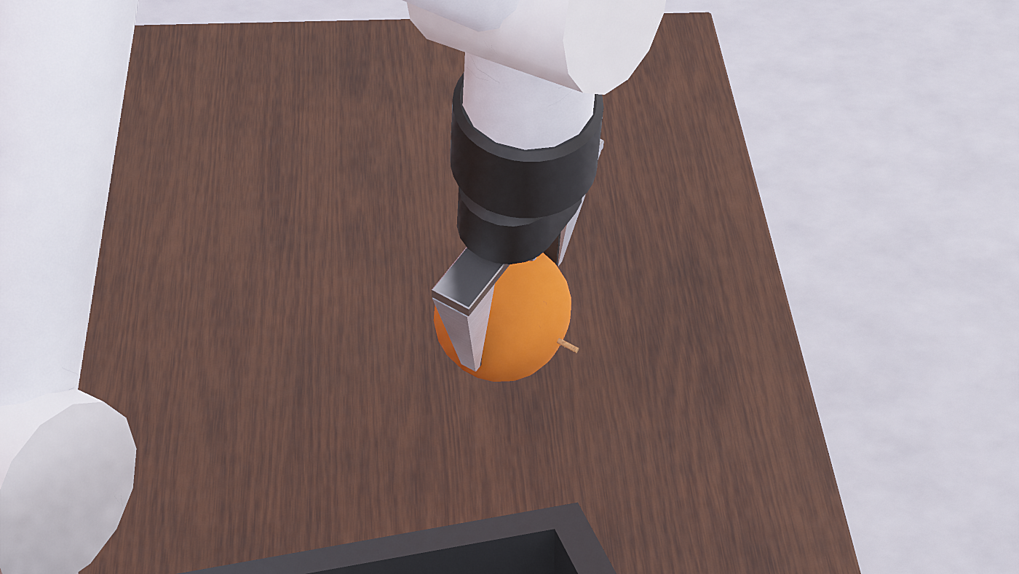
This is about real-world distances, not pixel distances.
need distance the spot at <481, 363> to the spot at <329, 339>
0.20 metres
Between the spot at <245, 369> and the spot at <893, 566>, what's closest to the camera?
the spot at <245, 369>
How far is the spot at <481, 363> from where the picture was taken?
1.21 metres
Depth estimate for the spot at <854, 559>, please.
1.23 metres
